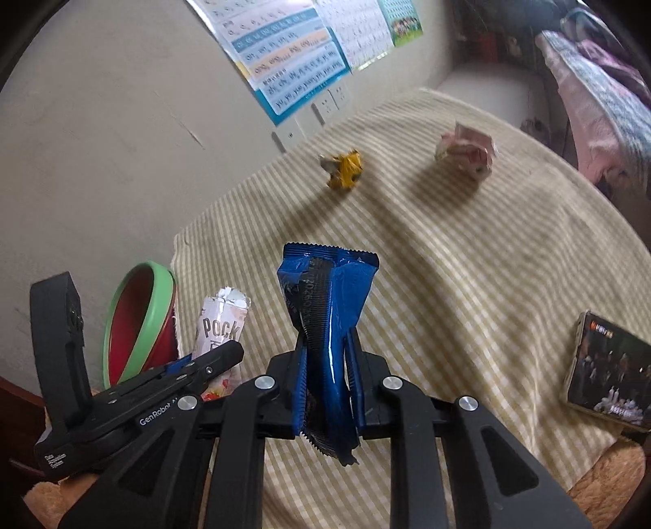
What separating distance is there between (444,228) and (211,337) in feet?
0.72

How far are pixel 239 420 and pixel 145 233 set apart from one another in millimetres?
580

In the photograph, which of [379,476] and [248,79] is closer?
[379,476]

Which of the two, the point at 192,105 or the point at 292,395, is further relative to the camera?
the point at 192,105

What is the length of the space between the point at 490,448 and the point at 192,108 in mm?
664

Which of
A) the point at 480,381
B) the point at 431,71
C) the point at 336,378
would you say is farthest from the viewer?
the point at 431,71

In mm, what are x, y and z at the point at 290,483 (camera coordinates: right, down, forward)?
(-29, 170, 149)

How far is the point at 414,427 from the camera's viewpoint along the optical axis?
5.5 centimetres

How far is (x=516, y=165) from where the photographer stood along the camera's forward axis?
0.20m

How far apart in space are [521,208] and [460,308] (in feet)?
0.42

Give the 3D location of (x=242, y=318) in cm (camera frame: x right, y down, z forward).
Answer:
(-7.1, 3.7, 20.2)

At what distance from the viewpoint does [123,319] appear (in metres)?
0.38

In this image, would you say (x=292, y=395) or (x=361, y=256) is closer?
(x=292, y=395)

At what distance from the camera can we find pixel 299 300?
118 mm

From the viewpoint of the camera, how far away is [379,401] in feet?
0.23

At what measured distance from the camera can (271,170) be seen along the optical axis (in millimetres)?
366

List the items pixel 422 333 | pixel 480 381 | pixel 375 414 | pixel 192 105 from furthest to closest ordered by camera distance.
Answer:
pixel 192 105 → pixel 422 333 → pixel 480 381 → pixel 375 414

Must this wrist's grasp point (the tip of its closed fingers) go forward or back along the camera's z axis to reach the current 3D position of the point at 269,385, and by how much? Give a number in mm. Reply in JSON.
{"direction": "back", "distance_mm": 54}

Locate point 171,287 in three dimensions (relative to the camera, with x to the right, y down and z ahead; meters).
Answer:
(-0.226, 0.018, 0.316)

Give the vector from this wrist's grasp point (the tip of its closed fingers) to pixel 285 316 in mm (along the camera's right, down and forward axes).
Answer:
(-39, 3, 101)

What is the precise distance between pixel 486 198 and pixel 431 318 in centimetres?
13.7

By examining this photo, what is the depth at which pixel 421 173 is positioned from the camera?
0.25 meters

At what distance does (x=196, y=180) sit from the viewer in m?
0.51

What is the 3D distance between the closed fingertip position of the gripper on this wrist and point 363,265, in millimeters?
46

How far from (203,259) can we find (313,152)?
226 mm

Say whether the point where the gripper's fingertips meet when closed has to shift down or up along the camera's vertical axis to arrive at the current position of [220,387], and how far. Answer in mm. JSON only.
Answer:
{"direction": "down", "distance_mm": 48}

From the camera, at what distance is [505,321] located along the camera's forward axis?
0.490 feet
